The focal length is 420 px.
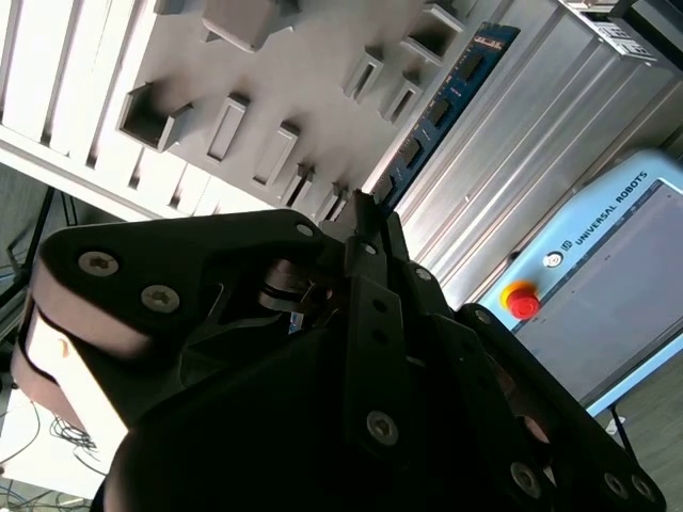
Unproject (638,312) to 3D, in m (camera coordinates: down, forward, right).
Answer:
(0.063, 0.444, 0.317)

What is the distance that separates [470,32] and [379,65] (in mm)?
79

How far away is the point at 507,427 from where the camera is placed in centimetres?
7.9

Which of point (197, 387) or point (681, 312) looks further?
point (681, 312)

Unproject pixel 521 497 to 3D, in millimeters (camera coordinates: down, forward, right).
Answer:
(38, 65, 28)

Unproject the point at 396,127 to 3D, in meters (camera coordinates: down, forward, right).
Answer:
(-0.100, 0.339, 0.045)

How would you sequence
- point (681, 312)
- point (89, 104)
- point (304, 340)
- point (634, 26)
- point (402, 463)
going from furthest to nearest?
point (681, 312) → point (89, 104) → point (634, 26) → point (304, 340) → point (402, 463)

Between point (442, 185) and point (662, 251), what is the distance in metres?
0.224

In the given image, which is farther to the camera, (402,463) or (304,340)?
(304,340)

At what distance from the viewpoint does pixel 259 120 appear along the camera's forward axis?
35.6cm

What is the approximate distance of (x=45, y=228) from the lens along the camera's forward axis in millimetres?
1216

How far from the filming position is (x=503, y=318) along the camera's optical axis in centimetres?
43.1

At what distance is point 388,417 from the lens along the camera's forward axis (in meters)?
0.070

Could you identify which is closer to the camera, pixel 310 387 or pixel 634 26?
pixel 310 387

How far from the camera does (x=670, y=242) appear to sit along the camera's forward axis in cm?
39.7

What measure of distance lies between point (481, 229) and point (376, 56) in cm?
19.3

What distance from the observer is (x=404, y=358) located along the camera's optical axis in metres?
0.086

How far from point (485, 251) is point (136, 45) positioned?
363 millimetres

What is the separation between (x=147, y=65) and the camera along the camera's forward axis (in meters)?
0.334

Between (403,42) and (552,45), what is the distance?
12.1 cm

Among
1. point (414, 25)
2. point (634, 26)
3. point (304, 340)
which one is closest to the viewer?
point (304, 340)

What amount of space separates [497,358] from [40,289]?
0.345ft

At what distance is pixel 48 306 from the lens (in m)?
0.073
